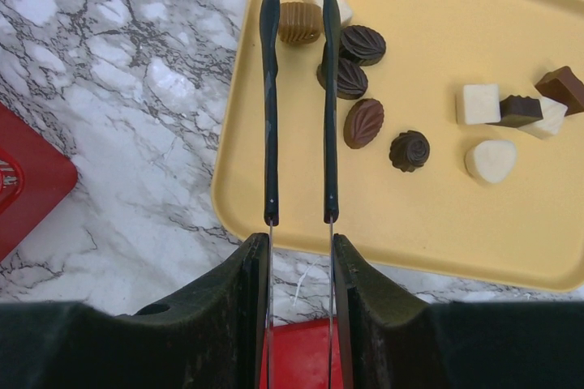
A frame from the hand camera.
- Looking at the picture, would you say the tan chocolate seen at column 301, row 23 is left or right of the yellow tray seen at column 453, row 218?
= left
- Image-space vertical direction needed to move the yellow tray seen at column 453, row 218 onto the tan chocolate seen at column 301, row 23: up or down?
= up
